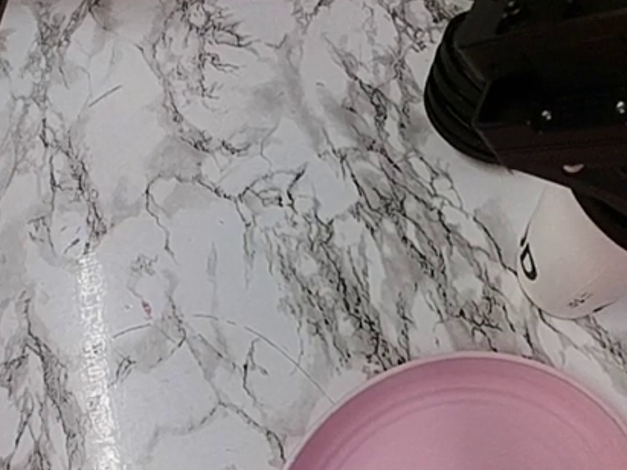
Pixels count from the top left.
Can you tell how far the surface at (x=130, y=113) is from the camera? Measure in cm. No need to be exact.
36 cm
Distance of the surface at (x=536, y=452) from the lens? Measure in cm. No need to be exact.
23 cm
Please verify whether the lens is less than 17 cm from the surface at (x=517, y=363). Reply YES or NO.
NO
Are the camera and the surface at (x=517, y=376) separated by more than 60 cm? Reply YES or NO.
NO
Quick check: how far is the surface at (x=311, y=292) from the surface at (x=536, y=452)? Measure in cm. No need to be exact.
15 cm
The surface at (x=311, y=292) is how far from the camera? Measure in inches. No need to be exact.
11 in
